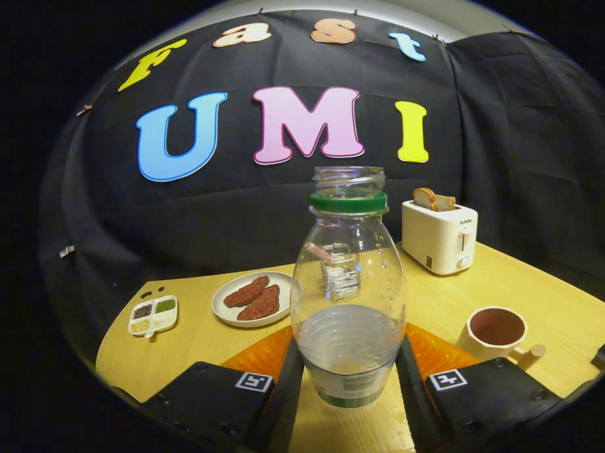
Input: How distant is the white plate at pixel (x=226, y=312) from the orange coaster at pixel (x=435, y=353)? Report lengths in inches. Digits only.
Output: 16.2
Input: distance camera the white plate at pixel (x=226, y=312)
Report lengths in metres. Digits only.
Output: 0.395
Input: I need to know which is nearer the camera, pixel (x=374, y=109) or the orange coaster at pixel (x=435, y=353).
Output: orange coaster at pixel (x=435, y=353)
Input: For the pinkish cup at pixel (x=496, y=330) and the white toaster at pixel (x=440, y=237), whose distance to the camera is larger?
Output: white toaster
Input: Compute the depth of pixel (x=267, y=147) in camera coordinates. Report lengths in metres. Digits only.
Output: 0.591
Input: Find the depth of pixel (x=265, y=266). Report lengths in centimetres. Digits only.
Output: 66.0
